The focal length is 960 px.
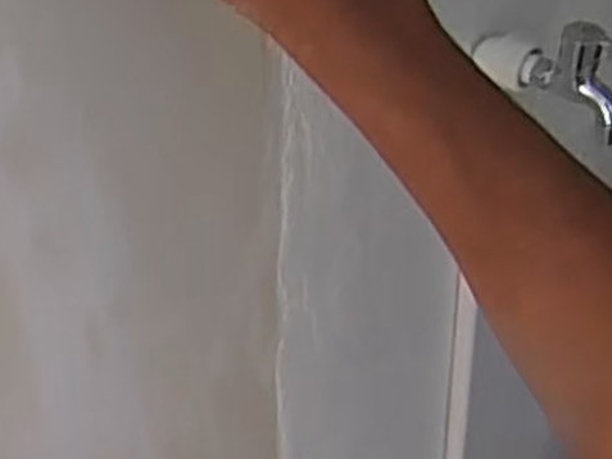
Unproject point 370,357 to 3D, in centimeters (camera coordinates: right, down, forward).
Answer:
(5.1, 10.2, 76.5)

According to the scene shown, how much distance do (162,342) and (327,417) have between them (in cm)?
24.1

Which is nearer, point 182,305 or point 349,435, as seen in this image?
point 182,305

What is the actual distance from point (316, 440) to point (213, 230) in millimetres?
266

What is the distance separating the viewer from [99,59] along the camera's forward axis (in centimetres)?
44.2

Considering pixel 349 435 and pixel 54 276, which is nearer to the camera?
pixel 54 276

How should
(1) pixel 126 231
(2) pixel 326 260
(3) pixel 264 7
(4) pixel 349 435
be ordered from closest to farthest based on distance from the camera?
(3) pixel 264 7 → (1) pixel 126 231 → (2) pixel 326 260 → (4) pixel 349 435

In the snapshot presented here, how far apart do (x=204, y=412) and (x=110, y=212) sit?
187mm

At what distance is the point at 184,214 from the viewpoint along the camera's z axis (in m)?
0.53

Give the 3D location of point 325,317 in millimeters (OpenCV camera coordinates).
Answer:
(14, 63, 690)

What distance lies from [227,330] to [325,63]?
274 mm

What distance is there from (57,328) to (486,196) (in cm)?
23.9

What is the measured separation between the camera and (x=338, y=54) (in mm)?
363

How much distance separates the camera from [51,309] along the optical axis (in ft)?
1.56

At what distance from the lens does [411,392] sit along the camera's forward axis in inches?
32.91

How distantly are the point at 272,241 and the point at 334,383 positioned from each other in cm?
17.9

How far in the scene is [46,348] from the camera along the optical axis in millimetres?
488

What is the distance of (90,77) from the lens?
1.452 ft

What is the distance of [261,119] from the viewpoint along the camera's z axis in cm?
56.1

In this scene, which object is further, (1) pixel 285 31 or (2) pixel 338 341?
(2) pixel 338 341

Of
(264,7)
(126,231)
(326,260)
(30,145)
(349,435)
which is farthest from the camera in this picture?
(349,435)

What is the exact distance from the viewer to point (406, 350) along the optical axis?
79.9 centimetres

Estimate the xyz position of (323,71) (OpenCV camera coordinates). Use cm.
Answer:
(0.7, -6.0, 36.9)
